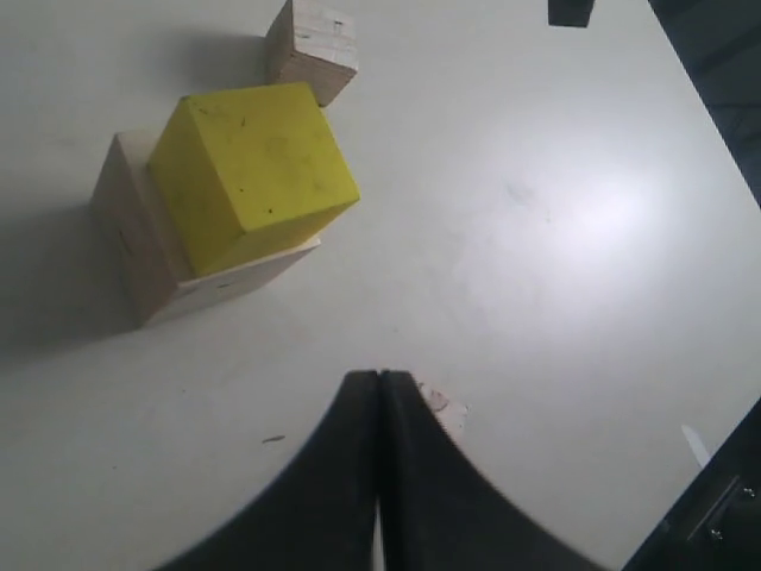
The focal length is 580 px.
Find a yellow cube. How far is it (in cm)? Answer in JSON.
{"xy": [250, 171], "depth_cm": 23.4}
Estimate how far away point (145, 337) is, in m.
0.325
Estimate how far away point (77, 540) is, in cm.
27.9
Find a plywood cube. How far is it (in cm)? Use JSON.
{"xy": [310, 42], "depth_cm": 40.0}
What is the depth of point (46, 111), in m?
0.339
